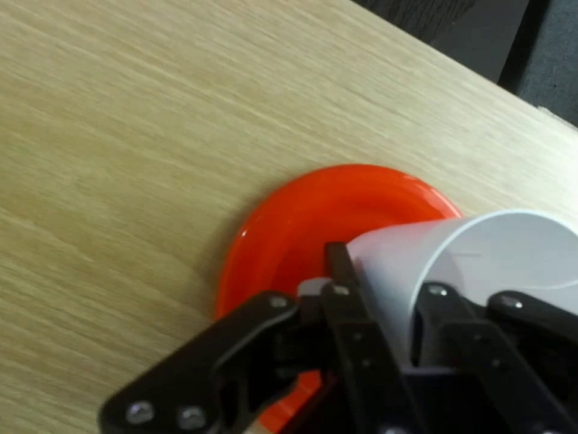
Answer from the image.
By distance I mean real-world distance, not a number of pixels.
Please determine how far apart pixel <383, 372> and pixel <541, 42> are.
Approx. 0.442 metres
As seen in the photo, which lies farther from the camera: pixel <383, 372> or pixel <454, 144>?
Pixel <454, 144>
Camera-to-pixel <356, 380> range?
Approx. 0.084 metres
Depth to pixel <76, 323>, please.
Approx. 0.183 metres
